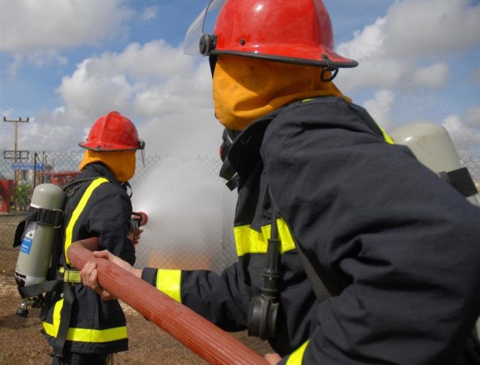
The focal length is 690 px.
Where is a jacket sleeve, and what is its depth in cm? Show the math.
Location: (206, 293)
Endpoints: (143, 269), (246, 309)
Apparent size = sqrt((246 - 143)**2 + (309 - 269)**2) = 110 px
True size ~ 29.8 cm
Depth = focal length * true size / apparent size = 690 * 29.8 / 110 = 186.9 cm
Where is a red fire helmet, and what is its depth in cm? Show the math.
Location: (113, 134)
Endpoints: (78, 143), (138, 134)
Apparent size = sqrt((138 - 78)**2 + (143 - 134)**2) = 61 px
True size ~ 32.7 cm
Depth = focal length * true size / apparent size = 690 * 32.7 / 61 = 369.9 cm
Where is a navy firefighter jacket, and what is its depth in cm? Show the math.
Location: (348, 242)
Endpoints: (230, 160), (471, 327)
Apparent size = sqrt((471 - 230)**2 + (327 - 160)**2) = 293 px
True size ~ 53.2 cm
Depth = focal length * true size / apparent size = 690 * 53.2 / 293 = 125.3 cm
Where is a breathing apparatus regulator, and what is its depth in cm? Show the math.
Location: (267, 289)
Endpoints: (260, 339), (269, 189)
Apparent size = sqrt((269 - 260)**2 + (339 - 189)**2) = 150 px
True size ~ 32.4 cm
Depth = focal length * true size / apparent size = 690 * 32.4 / 150 = 149.0 cm
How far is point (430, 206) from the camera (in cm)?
118.2
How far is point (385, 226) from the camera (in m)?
1.203
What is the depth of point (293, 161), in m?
1.317
